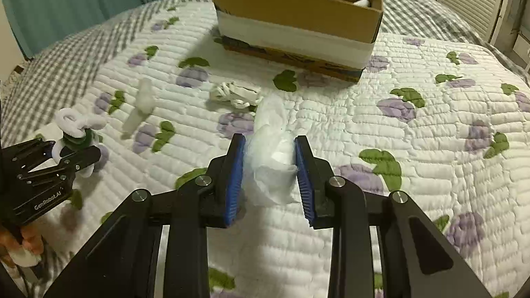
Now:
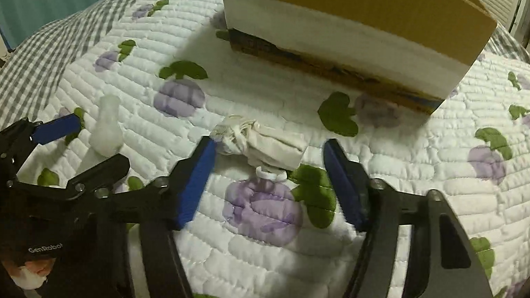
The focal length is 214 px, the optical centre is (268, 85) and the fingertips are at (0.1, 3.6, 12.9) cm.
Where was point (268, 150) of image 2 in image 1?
[240, 92]
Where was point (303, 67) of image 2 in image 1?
[267, 56]
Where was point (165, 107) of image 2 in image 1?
[183, 83]
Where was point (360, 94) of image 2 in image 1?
[303, 71]
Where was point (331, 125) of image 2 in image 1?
[280, 86]
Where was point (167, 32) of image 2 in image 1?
[180, 40]
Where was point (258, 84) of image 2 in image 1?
[239, 67]
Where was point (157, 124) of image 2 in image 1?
[178, 92]
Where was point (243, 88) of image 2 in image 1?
[230, 70]
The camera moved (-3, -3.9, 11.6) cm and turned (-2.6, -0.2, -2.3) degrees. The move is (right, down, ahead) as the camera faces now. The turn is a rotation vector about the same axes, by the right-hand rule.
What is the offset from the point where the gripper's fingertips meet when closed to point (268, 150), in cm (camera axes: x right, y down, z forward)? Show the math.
Same point in image 1: (240, 92)
Lens distortion: small
With the camera's turn undone = (240, 92) rotated by (2.6, 0.2, 2.3) degrees = (241, 81)
Parallax in y = 81 - 150 = -69 px
Pixels from centre = 81 - 85 = -4 px
Depth = (focal length * move down - pixels from centre * move ahead) / parallax = (214 * (-3.9) - (-4) * 11.6) / (-69) = (-834.6 - (-46.4)) / (-69) = -788.2 / (-69) = 11.4 cm
Right of the camera = (x - centre x) * depth / focal length = (268 - 268) * 11.4 / 214 = 0.0 cm
Down from the camera = (y - centre y) * depth / focal length = (150 - 85) * 11.4 / 214 = 3.5 cm
Offset = (right, down, depth) - fingertips = (0.0, 3.5, 11.4) - (0.1, 3.6, 12.9) = (-0.1, -0.1, -1.5) cm
Between the fingers? yes
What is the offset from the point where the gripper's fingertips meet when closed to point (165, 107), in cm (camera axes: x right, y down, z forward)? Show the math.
Same point in image 1: (183, 83)
Lens distortion: too large to triangulate
Depth ~ 16.3 cm
Right of the camera ~ -8.6 cm
Down from the camera ~ 1.9 cm
Offset = (right, down, depth) - fingertips = (-8.6, 1.9, 16.3) - (0.1, 3.6, 12.9) = (-8.7, -1.7, 3.4) cm
Between the fingers? no
